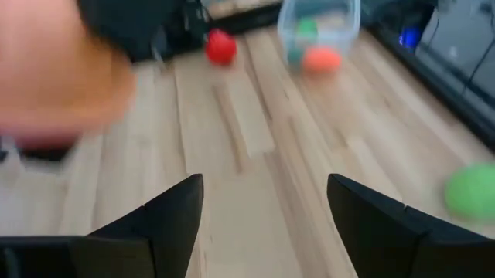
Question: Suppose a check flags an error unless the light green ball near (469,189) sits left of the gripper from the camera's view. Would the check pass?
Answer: no

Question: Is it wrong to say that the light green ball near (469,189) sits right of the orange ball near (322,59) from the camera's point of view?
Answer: no

